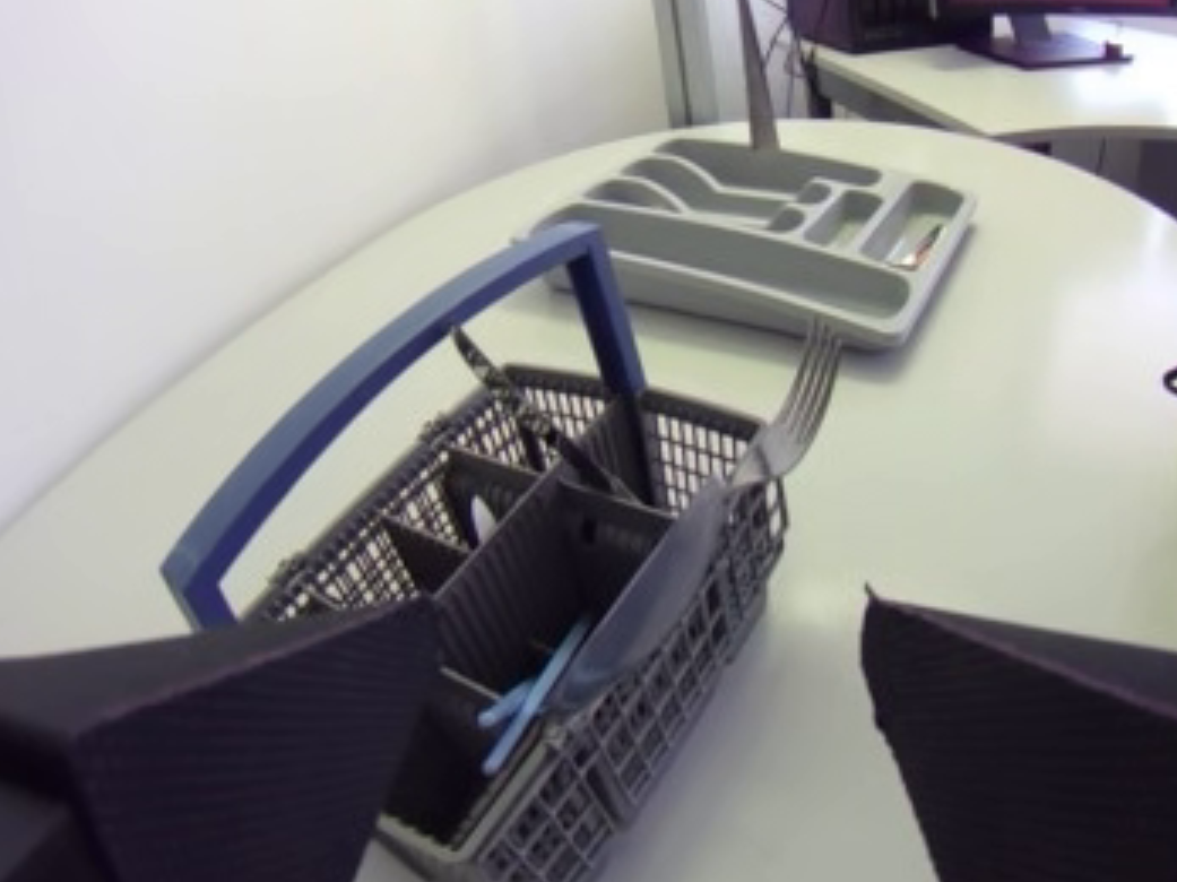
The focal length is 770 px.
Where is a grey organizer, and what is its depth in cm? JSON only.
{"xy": [764, 239], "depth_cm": 62.6}
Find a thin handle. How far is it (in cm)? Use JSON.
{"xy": [568, 249], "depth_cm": 29.2}
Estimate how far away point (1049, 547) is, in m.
0.391
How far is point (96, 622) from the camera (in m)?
0.443
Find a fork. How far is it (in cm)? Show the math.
Position in the image: (771, 456)
Edges: (757, 485), (835, 338)
Size in the image = sqrt((835 - 757)**2 + (485 - 338)**2) = 166 px
Physical size ~ 6.1 cm
Depth = focal length * physical size / size in the image = 770 * 6.1 / 166 = 28.3 cm
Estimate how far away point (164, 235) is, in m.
0.665
